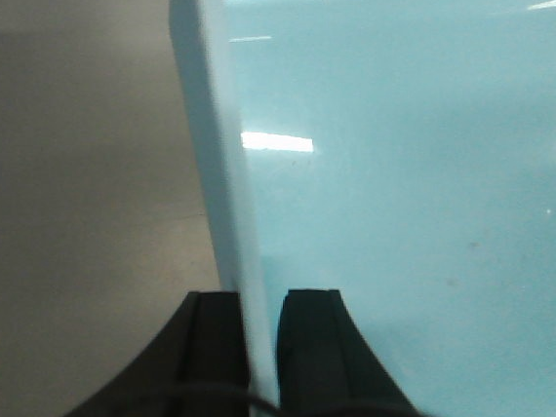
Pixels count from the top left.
Estimate how far the pale blue bin @ (404,208) lies from point (427,216) in the physical scene. approximately 0.010 metres
Estimate how far point (489,121) lies from point (214,406) in the physical scene. approximately 0.174 metres
Estimate how far point (420,169) lies from point (241,163) in the physical scene. approximately 0.108 metres
Estimate how far point (257,353) lies from point (308,323) in the physical scene. approximately 0.012 metres
nearer the camera? point (427,216) or point (308,323) point (308,323)
